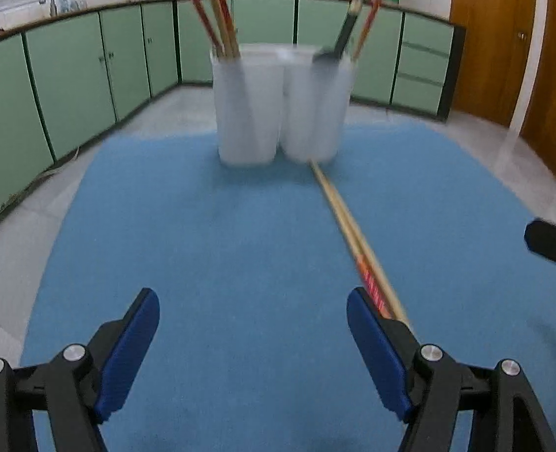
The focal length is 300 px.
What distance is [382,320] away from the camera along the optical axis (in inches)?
3.64

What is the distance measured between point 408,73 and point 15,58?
2.273m

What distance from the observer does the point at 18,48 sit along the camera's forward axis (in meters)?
0.733

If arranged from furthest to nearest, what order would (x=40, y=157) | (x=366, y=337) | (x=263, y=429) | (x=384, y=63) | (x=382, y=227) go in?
(x=384, y=63) → (x=40, y=157) → (x=382, y=227) → (x=263, y=429) → (x=366, y=337)

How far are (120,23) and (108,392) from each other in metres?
1.925

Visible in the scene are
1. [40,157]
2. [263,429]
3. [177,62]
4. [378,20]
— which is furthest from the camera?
[177,62]

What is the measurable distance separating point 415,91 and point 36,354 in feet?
7.536

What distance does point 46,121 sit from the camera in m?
1.037

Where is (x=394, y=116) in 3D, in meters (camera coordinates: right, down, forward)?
(0.823, -0.754, 1.905)

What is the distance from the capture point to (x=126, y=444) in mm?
122

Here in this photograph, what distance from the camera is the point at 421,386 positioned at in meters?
0.066

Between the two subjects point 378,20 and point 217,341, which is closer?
point 217,341

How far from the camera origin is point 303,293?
21.6 cm

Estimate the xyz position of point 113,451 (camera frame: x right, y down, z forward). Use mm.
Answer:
(-89, 130, 116)

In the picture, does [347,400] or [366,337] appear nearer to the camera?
[366,337]

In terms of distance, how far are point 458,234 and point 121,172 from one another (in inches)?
14.97

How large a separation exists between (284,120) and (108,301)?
244 millimetres

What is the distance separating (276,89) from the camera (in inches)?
10.55

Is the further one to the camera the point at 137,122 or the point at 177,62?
the point at 177,62

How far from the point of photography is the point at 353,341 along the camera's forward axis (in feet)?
0.614

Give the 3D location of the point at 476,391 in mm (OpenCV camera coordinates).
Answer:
(57, 46, 61)

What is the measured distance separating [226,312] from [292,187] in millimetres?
158

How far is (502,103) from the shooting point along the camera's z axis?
2088 mm
